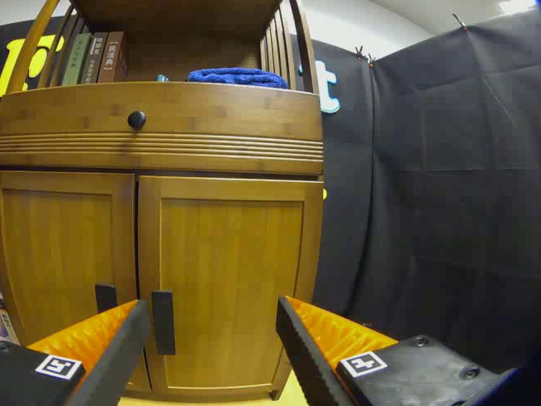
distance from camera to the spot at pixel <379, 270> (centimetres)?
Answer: 114.9 cm
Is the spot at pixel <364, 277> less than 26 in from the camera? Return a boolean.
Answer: false
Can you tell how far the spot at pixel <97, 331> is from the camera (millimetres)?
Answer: 91 mm
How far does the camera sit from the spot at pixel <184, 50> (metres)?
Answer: 0.665 m
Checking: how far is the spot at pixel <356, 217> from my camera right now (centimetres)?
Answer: 120.5 cm
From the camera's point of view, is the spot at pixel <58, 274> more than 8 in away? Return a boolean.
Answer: true
